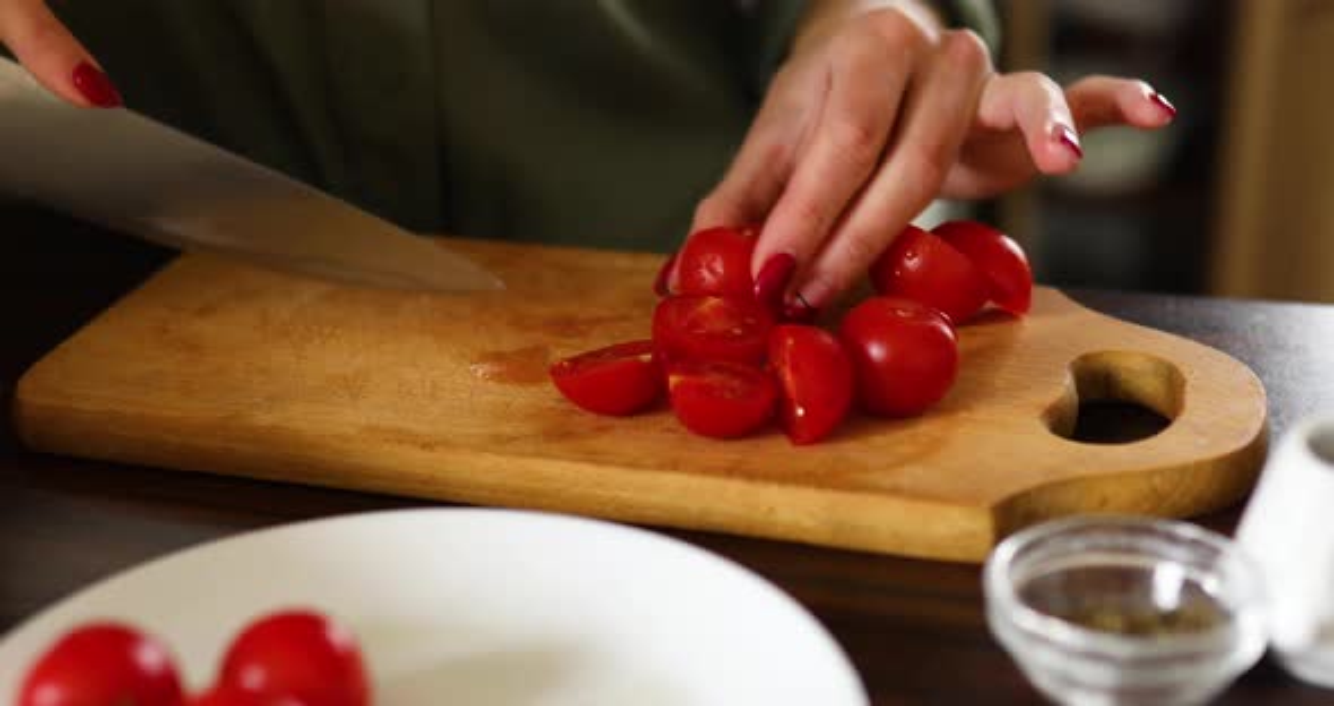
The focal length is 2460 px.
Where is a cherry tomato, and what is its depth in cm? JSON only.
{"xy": [901, 354], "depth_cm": 60.7}
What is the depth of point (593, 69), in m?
0.822
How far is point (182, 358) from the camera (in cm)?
66.0
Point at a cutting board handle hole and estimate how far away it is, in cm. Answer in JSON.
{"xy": [1118, 399], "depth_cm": 65.7}
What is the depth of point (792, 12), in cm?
77.9
